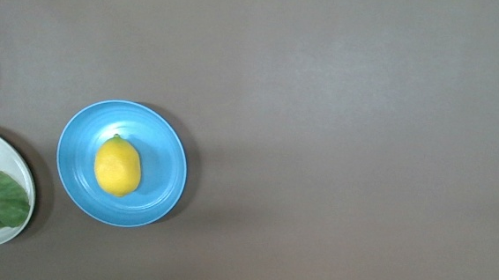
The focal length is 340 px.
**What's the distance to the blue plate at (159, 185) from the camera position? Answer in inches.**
About 21.5 in.

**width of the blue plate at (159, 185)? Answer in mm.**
About 201 mm.

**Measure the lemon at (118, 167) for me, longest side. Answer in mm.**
About 92 mm.

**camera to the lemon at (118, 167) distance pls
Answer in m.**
About 0.488 m.

